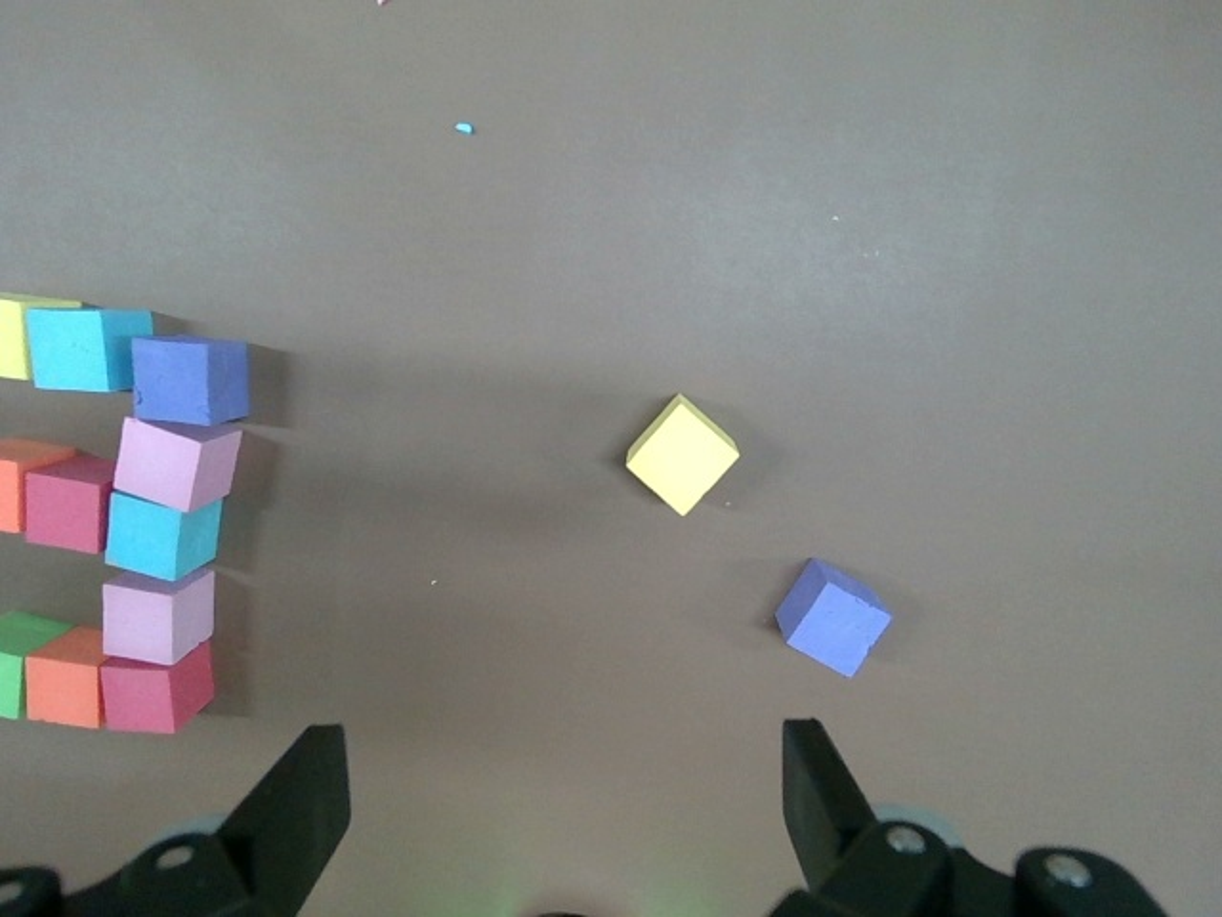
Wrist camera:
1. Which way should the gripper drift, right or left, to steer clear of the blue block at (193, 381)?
right
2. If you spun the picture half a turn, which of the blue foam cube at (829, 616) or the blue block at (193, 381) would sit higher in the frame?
the blue foam cube
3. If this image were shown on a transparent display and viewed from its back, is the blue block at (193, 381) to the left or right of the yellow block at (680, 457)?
right
